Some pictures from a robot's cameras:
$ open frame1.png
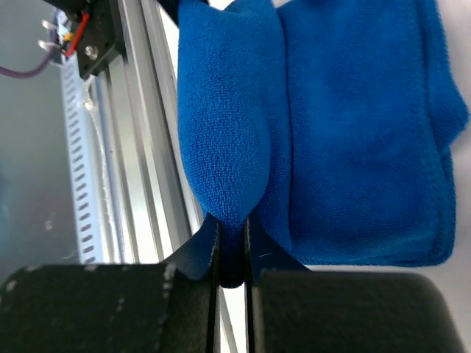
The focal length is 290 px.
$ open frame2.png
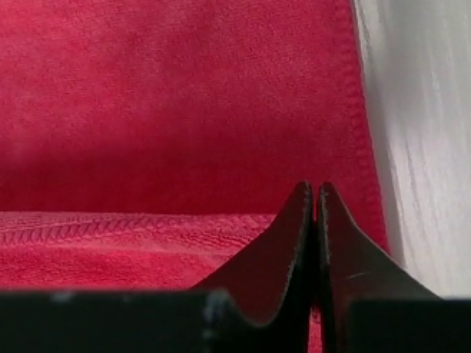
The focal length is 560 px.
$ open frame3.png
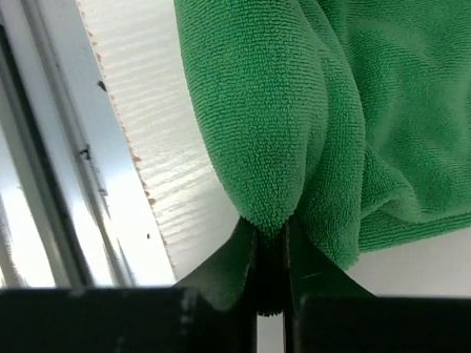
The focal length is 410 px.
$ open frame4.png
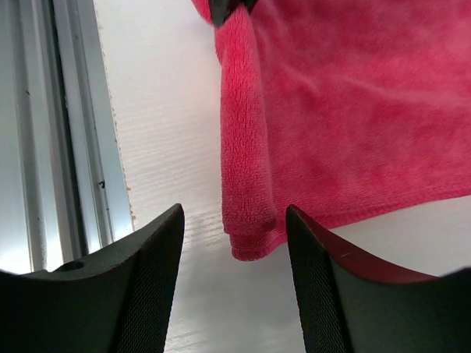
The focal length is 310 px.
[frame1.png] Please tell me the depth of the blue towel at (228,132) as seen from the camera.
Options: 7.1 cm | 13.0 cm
13.0 cm
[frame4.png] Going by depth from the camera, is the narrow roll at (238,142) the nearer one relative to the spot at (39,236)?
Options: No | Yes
Yes
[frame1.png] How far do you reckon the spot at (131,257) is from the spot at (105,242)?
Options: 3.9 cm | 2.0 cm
3.9 cm
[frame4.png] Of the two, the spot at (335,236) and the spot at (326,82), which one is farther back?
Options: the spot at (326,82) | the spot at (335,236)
the spot at (326,82)
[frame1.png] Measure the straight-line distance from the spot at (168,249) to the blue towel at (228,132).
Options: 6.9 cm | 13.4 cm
13.4 cm
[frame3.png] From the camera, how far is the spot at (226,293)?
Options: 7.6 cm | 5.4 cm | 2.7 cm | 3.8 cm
7.6 cm
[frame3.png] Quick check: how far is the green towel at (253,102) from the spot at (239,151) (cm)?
1.5 cm
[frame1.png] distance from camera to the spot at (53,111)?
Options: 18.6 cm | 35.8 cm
35.8 cm
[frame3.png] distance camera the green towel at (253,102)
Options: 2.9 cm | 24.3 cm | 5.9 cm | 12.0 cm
12.0 cm
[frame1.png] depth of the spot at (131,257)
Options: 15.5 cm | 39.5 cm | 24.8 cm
24.8 cm
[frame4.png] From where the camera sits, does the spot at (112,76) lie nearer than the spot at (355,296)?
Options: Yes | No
No
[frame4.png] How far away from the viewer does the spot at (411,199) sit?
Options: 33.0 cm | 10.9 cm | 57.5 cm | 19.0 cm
19.0 cm
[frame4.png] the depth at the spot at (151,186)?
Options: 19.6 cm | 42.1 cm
19.6 cm
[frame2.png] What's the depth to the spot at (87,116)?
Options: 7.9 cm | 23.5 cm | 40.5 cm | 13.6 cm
23.5 cm
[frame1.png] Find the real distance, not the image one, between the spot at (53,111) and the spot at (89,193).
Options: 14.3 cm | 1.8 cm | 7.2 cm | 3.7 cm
14.3 cm
